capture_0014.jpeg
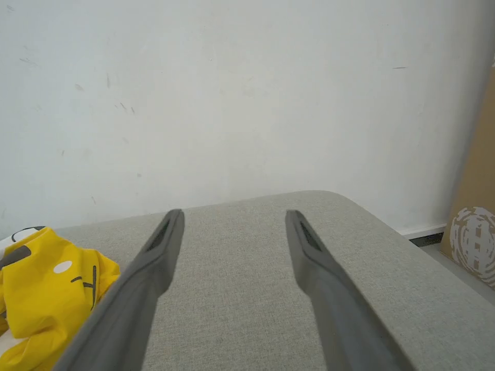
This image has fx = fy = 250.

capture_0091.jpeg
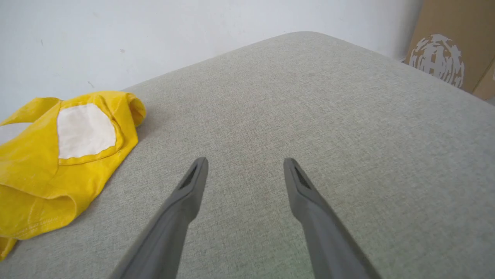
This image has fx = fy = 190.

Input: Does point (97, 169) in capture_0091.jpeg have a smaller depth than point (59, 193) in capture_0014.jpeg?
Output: Yes
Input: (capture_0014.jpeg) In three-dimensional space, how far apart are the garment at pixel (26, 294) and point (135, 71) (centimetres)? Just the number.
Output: 46.1
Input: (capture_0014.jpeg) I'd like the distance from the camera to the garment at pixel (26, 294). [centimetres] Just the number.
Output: 21.1
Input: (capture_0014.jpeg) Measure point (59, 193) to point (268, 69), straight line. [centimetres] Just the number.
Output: 57.7
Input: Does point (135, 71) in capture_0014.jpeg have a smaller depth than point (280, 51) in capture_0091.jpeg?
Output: No
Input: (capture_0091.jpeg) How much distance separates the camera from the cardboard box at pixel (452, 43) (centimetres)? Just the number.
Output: 50.9
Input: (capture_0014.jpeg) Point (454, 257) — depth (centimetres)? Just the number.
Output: 78.2
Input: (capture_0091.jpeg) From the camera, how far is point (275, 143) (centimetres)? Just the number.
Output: 17.5
